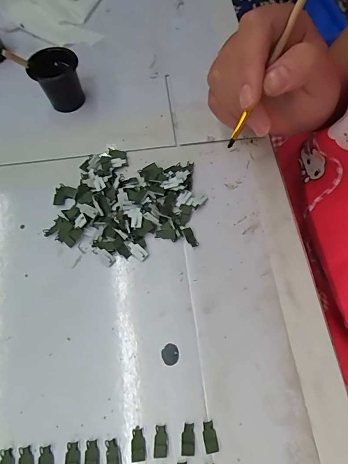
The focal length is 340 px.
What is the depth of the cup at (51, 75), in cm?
26.8
